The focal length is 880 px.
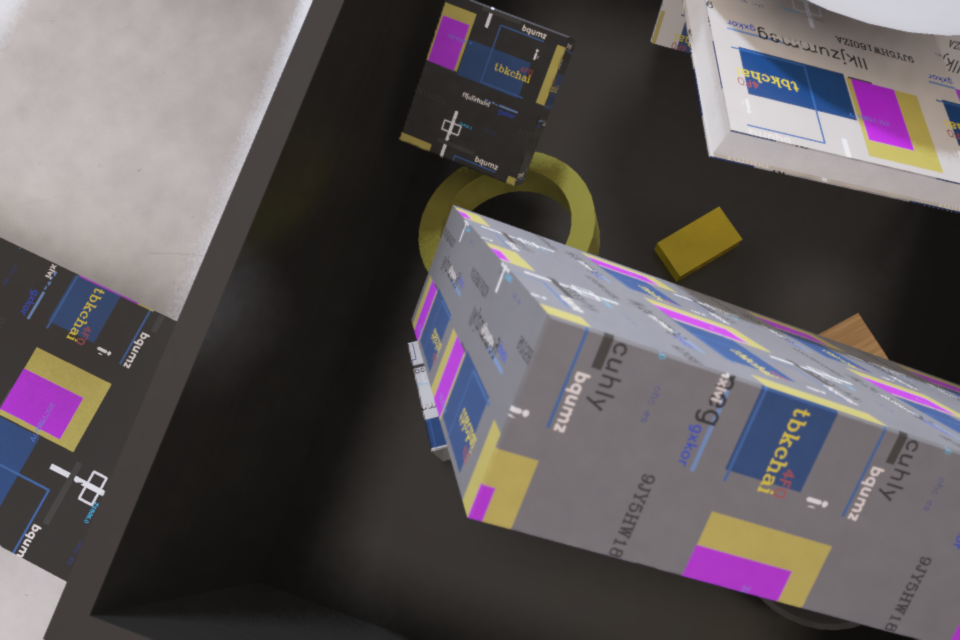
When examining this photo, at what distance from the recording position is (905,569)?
24.5cm

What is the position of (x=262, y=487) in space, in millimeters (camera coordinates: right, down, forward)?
(-121, 93, 488)

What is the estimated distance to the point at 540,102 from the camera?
47.4 centimetres

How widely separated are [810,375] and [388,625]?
13.53 inches

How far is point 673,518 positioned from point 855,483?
5.1 cm

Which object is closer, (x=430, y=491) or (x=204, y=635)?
(x=204, y=635)

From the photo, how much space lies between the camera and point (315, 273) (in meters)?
0.463

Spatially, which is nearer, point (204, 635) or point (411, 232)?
point (204, 635)

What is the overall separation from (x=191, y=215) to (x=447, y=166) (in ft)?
0.586

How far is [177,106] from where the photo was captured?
0.622m

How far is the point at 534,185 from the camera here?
52.2 centimetres

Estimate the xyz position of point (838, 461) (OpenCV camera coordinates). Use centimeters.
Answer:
(9.5, 3.7, 23.2)

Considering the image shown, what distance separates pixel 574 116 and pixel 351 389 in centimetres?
23.9

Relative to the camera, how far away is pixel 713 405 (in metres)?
0.223

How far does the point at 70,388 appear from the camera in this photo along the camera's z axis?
54.6cm

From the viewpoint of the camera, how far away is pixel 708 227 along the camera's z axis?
0.566 metres

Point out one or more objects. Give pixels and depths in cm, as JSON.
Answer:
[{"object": "box", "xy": [487, 89], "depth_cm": 48.0}]

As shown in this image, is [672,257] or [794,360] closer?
[794,360]
